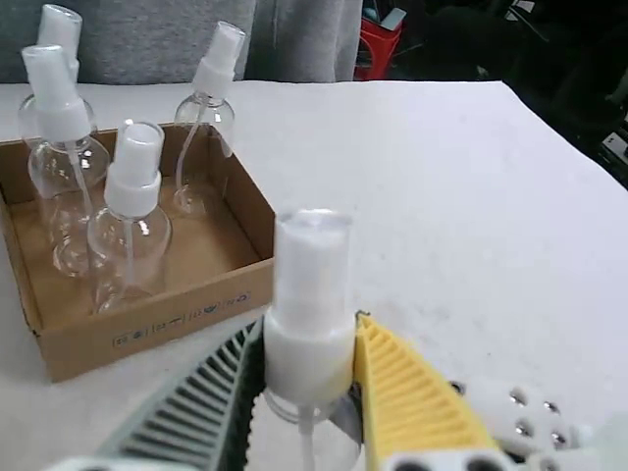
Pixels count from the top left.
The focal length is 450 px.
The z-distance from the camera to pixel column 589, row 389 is 33.4 cm.
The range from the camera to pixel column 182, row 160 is 33.0 cm.
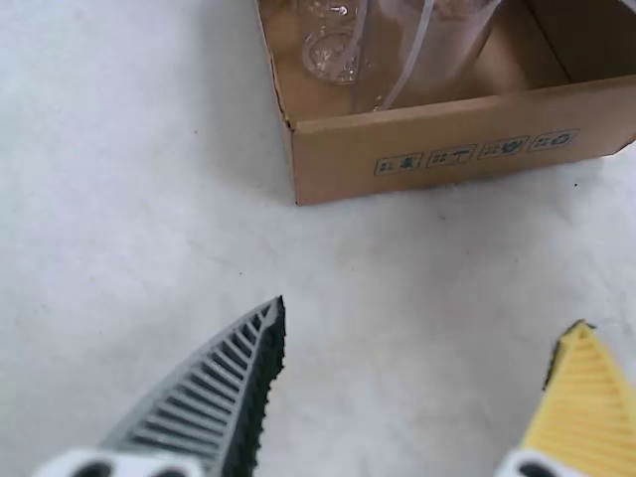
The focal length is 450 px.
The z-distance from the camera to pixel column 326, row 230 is 19.1 cm.
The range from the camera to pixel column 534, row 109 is 15.7 cm.
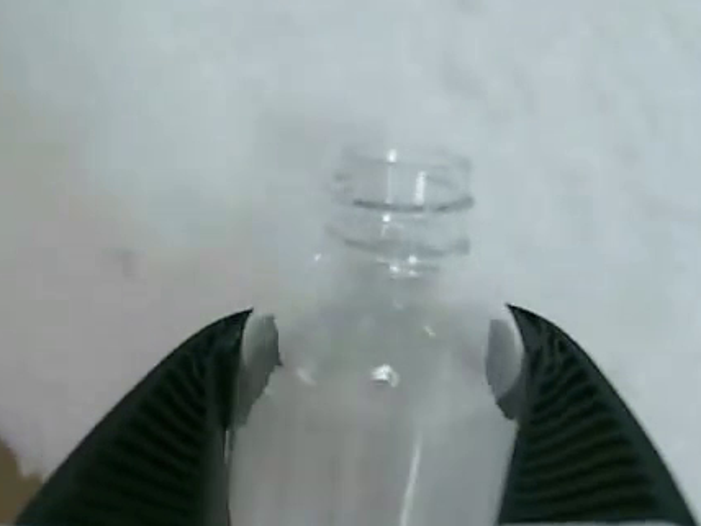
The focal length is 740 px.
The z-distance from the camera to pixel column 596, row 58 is 11.8 cm.
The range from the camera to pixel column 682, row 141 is 12.1 cm.
